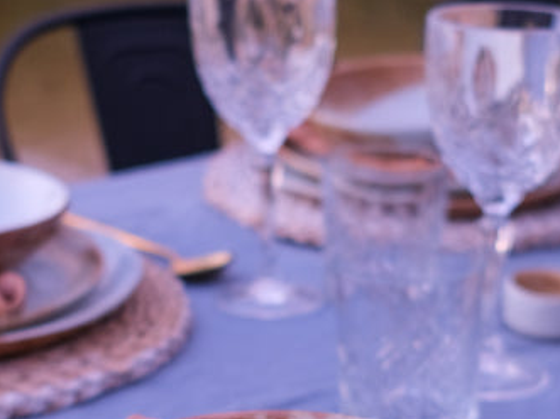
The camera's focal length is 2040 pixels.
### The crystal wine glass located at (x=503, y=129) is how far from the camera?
117.1 cm

